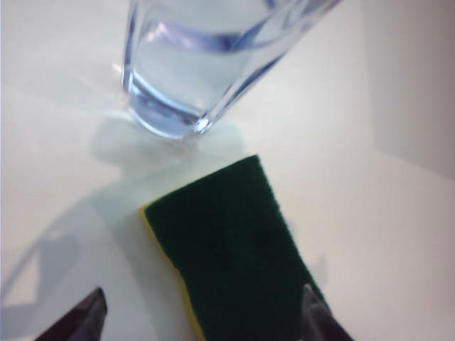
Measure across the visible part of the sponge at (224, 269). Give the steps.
Real size ≈ 6.4 cm
Edges: (185, 288), (292, 239)
Size in pixels = sqrt((292 - 185)^2 + (288 - 239)^2) = 118 px
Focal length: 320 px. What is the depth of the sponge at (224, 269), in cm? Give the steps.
Depth = focal length * real size / size in pixels = 320 * 6.4 / 118 = 17.4 cm
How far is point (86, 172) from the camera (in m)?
0.17
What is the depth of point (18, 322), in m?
0.15
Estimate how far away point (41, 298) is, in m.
0.16
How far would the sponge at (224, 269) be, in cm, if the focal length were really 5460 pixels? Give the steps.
Depth = focal length * real size / size in pixels = 5460 * 6.4 / 118 = 296.1 cm
